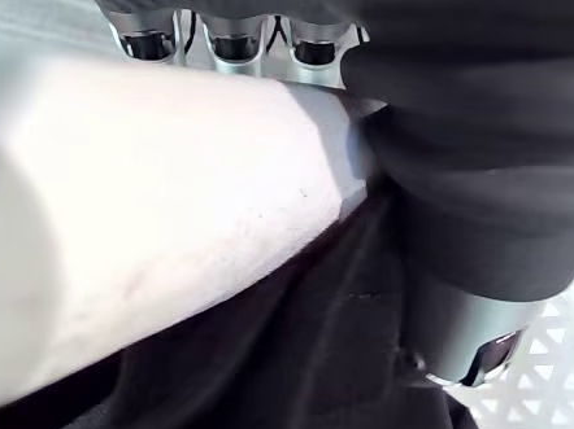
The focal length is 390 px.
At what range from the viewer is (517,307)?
0.074m

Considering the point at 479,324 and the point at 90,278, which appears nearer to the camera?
the point at 90,278

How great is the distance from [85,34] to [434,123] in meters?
0.690

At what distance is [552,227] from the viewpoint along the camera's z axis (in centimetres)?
6.2

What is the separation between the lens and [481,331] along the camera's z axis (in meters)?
0.078

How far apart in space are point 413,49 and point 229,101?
0.031 m

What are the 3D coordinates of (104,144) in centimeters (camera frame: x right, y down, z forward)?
(-2.5, -1.0, 5.4)

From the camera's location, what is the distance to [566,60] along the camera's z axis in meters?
0.049

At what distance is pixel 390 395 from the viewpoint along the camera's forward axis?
0.070 meters

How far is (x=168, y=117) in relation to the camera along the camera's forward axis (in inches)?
2.35

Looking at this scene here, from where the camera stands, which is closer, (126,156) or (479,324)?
(126,156)

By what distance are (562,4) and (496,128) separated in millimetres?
17

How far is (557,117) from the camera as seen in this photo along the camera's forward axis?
0.053 metres

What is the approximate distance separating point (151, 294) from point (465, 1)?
0.059 m

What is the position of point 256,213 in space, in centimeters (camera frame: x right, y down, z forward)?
(-0.5, 0.0, 6.5)

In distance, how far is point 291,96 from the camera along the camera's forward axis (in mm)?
73

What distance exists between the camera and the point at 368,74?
2.63 inches

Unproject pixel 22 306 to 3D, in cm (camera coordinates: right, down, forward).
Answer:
(-3.2, 1.1, 4.8)

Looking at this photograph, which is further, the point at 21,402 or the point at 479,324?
the point at 479,324

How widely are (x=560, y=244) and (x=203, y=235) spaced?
0.190 feet

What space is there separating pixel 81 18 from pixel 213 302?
696 millimetres
